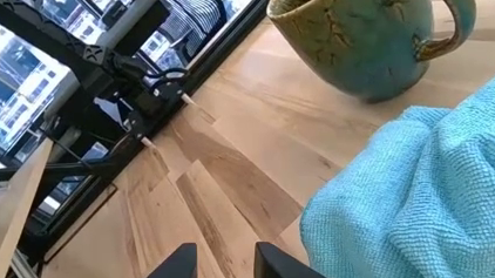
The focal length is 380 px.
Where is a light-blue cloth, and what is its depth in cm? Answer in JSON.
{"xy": [425, 223], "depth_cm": 16.6}
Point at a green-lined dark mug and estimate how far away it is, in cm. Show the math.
Location: (354, 26)
Edges: (289, 41), (463, 41)
Apparent size = 463 - 289 = 174 px
Real size ≈ 11.2 cm
Distance from the camera = focal length · real size / apparent size = 380 · 11.2 / 174 = 24.5 cm
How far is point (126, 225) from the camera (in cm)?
55.0
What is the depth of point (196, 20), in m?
2.655
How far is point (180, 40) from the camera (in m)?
2.491
